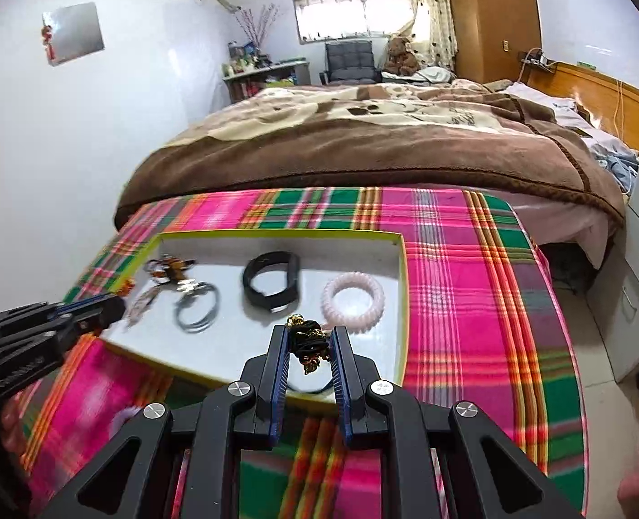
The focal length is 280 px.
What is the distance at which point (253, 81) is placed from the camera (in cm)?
230.0

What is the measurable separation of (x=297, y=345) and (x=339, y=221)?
218 mm

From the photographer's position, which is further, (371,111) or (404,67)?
(404,67)

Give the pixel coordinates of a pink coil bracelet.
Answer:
[353, 302]

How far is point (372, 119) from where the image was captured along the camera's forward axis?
2.675 ft

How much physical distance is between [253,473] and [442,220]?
30.5cm

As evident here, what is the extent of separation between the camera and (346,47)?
2.092 meters

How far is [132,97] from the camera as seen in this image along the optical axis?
1.252m

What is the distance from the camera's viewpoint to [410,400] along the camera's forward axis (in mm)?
73

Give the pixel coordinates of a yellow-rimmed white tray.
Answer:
[402,306]

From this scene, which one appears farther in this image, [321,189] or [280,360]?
[321,189]

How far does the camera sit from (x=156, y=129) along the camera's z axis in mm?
1528

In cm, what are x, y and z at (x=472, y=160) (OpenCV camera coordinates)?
(37.8, -24.4, 58.2)

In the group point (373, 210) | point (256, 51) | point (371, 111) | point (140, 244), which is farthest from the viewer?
point (256, 51)

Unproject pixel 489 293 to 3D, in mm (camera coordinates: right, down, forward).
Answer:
(151, 29, 214)

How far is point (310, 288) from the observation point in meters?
0.246

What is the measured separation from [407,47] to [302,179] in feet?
7.494

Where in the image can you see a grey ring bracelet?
[198, 308]

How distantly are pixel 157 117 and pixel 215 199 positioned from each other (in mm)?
1712

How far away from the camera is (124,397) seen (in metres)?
0.174

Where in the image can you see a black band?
(271,278)
